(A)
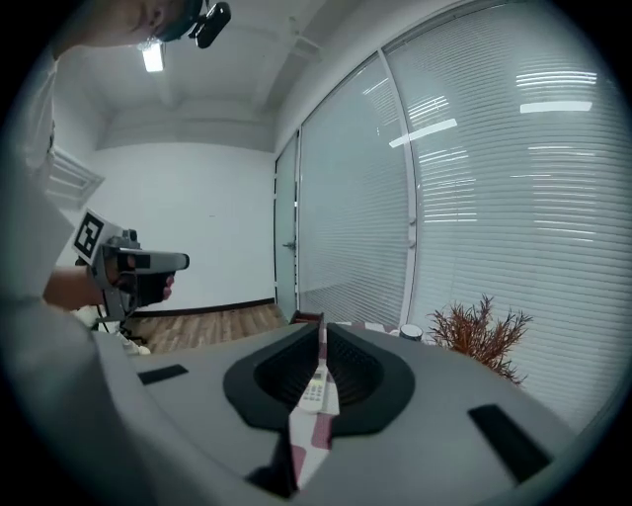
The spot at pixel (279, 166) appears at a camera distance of 6.5 ft.
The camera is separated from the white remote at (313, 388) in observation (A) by 1.0 ft.
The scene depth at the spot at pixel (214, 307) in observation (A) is 6.3 ft.
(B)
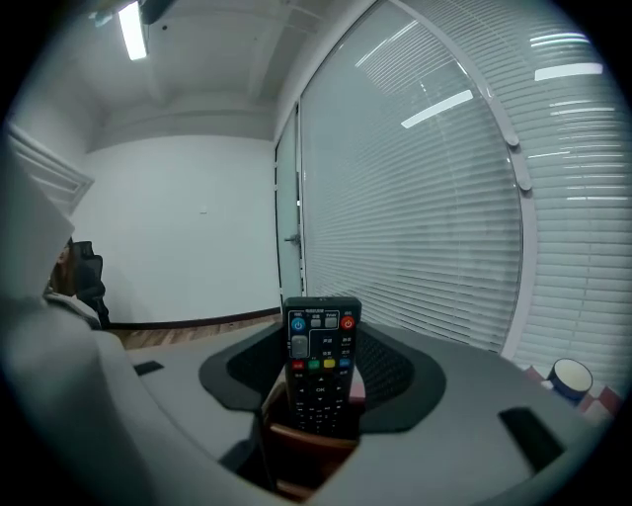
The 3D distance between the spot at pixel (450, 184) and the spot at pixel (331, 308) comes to 1.4 ft.
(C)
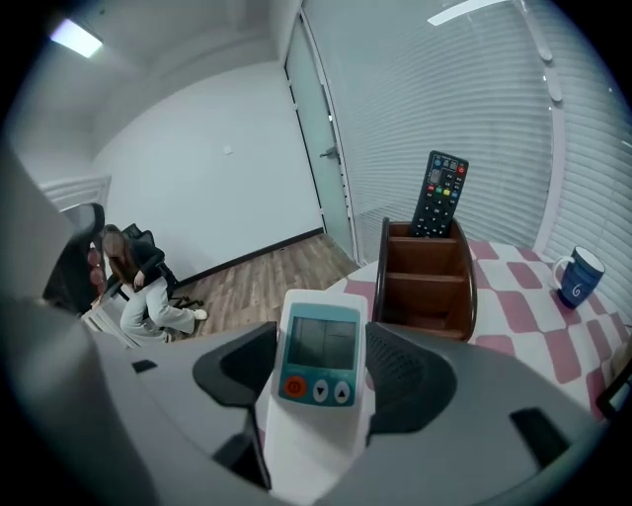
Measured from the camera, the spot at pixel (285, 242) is 7.2 ft away.
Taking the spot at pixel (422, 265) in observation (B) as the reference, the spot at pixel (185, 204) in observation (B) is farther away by 3.4 ft.
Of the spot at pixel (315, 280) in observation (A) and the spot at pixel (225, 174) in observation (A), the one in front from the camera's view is the spot at pixel (315, 280) in observation (A).
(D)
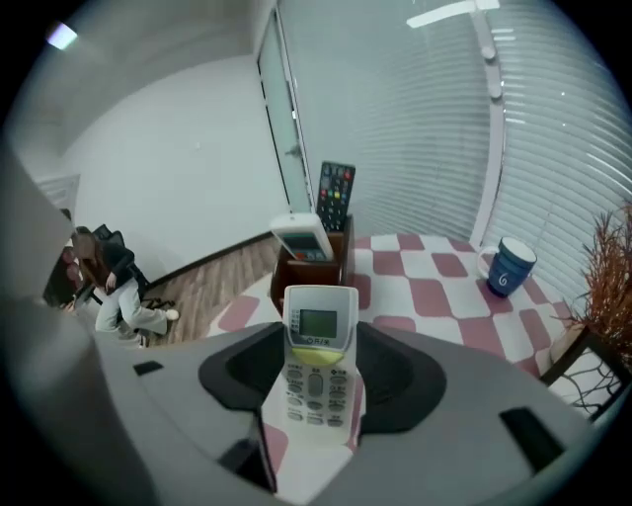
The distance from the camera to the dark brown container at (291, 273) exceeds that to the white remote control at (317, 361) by 0.5 ft.
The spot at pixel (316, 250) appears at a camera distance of 0.6 ft.
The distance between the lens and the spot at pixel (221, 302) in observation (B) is 5.5 ft.
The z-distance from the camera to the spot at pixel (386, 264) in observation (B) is 1.6 ft.
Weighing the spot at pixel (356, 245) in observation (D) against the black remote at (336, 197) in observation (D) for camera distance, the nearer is the black remote at (336, 197) in observation (D).
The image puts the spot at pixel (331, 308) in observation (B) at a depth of 0.3 ft.
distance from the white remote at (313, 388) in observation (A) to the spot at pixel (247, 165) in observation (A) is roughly 8.5 ft
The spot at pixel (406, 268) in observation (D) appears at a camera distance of 1.0 ft.
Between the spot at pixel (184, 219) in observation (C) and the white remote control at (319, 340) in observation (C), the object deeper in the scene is the spot at pixel (184, 219) in observation (C).
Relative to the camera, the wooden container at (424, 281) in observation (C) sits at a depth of 0.5 ft.
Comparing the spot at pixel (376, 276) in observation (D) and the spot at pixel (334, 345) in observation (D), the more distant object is the spot at pixel (376, 276) in observation (D).
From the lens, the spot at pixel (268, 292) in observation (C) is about 4.7 ft away.
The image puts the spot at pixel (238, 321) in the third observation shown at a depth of 3.8 ft.
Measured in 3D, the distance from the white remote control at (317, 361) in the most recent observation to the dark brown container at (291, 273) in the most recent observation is 0.5 ft.
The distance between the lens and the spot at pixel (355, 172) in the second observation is 1.9 ft.
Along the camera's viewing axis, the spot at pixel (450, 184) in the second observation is 0.9 ft out.
